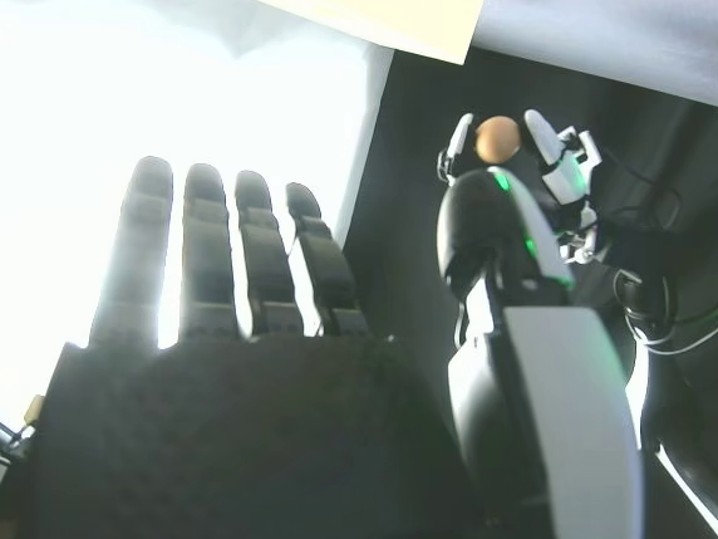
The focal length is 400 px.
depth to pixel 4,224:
359mm.
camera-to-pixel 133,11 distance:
365mm.
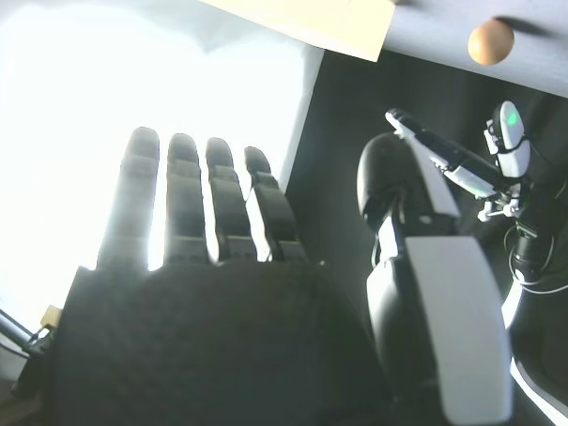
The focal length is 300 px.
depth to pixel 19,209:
378mm.
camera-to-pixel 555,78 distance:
439mm.
